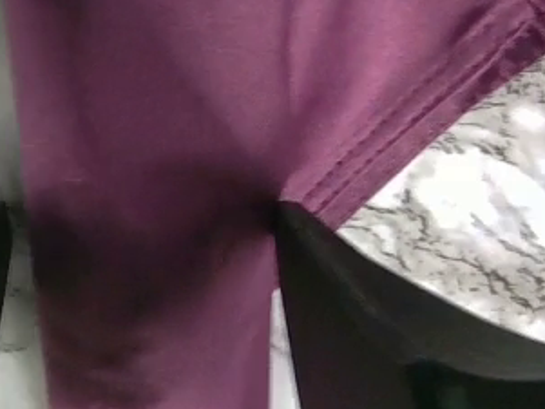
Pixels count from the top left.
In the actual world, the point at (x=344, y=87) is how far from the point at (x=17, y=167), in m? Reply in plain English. The point at (x=344, y=87) and the point at (x=17, y=167) sit about 0.072 m from each other.
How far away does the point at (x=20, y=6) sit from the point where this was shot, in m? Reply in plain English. The point at (x=20, y=6) has a depth from the camera of 0.126 m.
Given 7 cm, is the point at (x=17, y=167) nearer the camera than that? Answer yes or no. No
